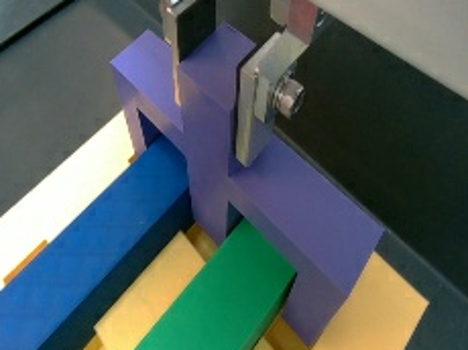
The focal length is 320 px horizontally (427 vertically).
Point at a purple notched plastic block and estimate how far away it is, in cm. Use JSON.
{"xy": [330, 241], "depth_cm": 13.6}
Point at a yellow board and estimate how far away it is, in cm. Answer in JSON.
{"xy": [125, 324], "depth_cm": 19.0}
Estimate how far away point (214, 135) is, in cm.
14.1
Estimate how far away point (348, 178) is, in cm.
27.6
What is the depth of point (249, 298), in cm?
16.6
